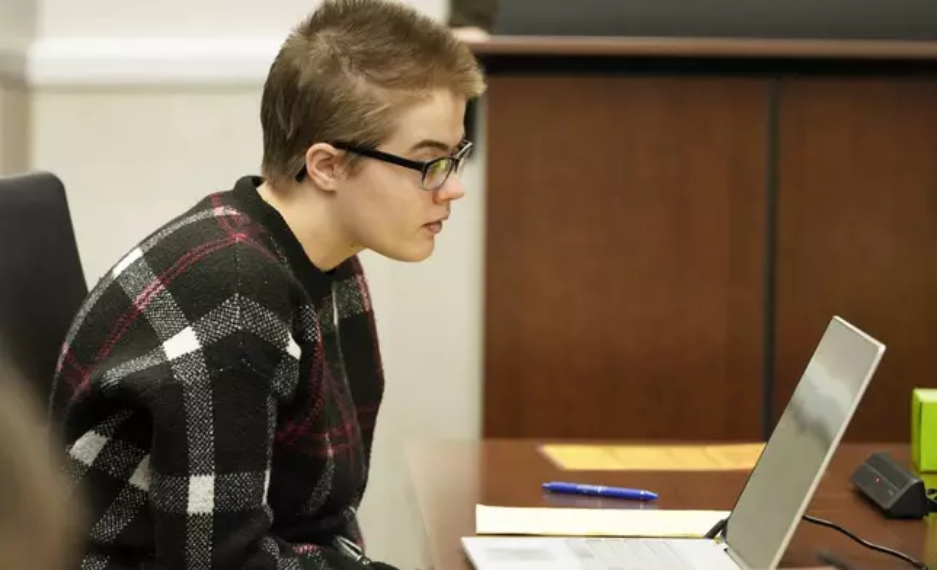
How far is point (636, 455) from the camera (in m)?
3.43
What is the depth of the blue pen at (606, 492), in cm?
322.6
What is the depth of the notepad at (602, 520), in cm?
310.3
